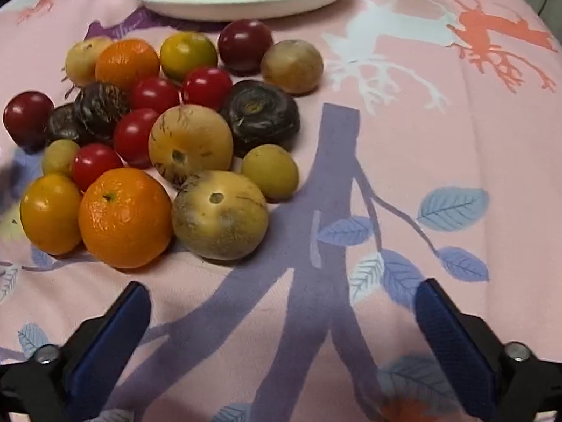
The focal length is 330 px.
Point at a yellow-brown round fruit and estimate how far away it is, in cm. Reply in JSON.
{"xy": [220, 219], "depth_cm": 12.7}
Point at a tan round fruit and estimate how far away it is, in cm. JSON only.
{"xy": [292, 66], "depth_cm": 19.5}
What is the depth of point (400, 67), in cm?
23.0
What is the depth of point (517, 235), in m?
0.144
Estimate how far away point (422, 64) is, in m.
0.231
